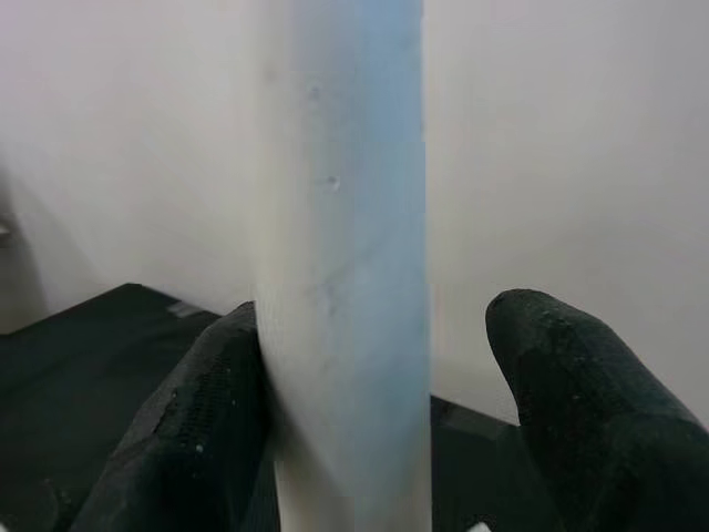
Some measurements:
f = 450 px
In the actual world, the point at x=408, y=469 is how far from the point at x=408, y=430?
The distance is about 0.8 centimetres.
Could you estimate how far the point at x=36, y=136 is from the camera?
78.0 centimetres.
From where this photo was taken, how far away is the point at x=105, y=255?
Roughly 82.2 centimetres from the viewpoint.
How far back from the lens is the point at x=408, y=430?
Around 7.8 centimetres.
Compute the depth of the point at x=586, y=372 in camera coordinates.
About 6.5 centimetres.
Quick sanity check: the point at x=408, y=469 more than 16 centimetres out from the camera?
no
